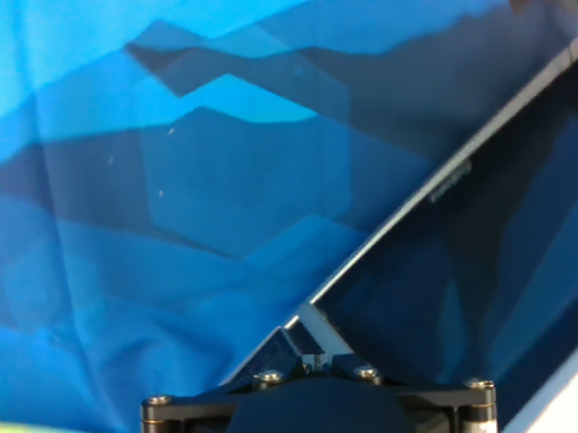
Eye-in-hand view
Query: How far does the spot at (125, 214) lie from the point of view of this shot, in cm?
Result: about 42 centimeters
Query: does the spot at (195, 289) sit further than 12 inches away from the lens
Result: yes
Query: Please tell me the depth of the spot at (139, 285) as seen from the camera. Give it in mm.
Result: about 435 millimeters
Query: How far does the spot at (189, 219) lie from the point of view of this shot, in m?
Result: about 0.44 meters
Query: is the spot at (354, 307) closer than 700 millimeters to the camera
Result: yes
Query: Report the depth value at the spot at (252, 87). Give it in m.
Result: about 0.43 meters
